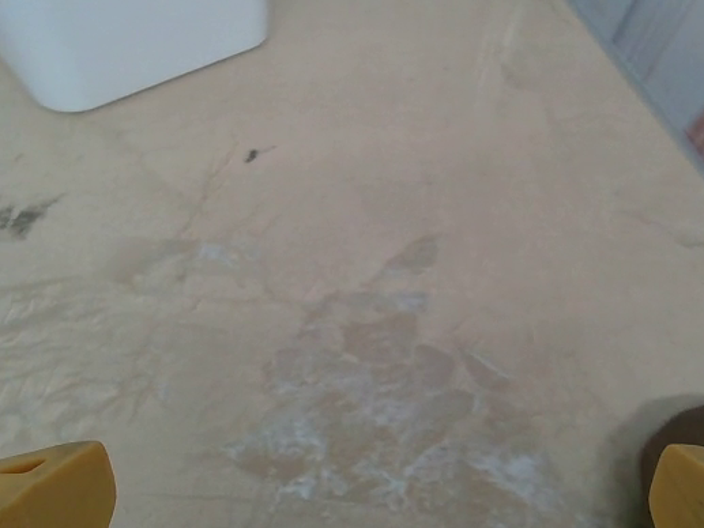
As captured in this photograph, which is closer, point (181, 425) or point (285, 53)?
point (181, 425)

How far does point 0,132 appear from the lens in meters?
0.239

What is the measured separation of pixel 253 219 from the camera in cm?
22.3

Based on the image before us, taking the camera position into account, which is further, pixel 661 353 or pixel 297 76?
pixel 297 76

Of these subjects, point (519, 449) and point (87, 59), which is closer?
point (519, 449)

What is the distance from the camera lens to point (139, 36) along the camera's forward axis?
0.238 meters

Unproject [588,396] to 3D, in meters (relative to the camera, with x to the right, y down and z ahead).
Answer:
(0.086, 0.048, 0.190)

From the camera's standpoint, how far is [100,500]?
93 millimetres

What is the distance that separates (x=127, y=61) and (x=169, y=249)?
9.4cm

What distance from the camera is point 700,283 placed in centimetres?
22.3

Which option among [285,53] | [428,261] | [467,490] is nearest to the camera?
[467,490]

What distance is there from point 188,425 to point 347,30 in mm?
231

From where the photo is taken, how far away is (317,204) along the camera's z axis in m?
0.231

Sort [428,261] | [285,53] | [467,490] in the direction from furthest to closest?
1. [285,53]
2. [428,261]
3. [467,490]

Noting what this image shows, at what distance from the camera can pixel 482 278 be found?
21.6 centimetres

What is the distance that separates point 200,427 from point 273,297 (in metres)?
0.054

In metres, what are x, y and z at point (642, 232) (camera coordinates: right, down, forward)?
(0.132, -0.015, 0.237)

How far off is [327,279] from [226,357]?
48mm

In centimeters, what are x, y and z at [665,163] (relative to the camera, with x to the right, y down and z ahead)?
(16.0, -5.1, 26.5)

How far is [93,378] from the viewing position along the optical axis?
180mm

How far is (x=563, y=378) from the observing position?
0.633 feet

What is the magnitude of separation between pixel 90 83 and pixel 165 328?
12.2cm

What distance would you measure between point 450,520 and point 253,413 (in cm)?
7.1
